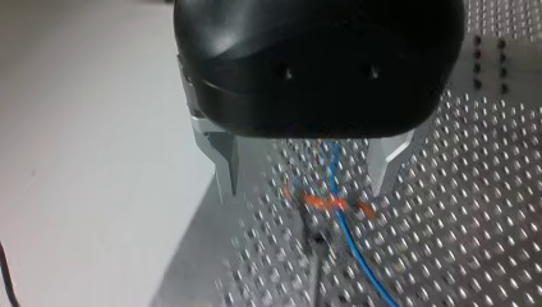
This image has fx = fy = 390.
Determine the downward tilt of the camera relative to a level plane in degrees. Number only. 50
